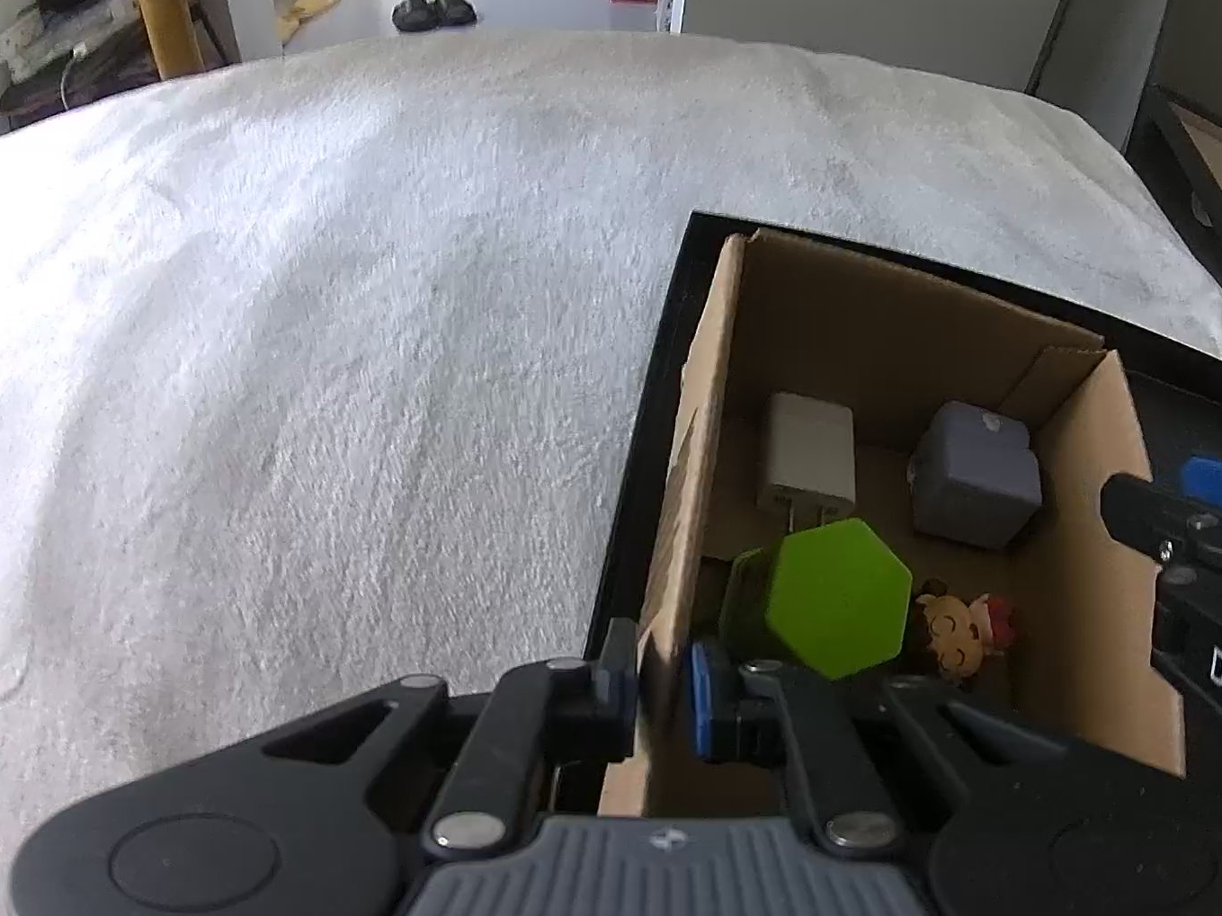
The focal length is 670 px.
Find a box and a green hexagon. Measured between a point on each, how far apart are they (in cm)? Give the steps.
Box: pixel (870, 335), depth ~ 23.4 cm
Green hexagon: pixel (820, 599), depth ~ 19.1 cm
Difference in the image plane ~ 9.2 cm
Depth difference = 23.4 - 19.1 = 4.3 cm
Straight-line distance = sqrt(difference in the image plane**2 + depth difference**2) = sqrt(9.2**2 + 4.3**2) = 10.2 cm
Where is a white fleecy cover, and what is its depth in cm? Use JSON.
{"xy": [301, 339], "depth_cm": 30.1}
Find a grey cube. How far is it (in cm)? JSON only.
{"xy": [976, 485], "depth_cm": 22.6}
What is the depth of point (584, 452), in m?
0.278
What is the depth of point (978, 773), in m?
0.066
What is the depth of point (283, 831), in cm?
5.3
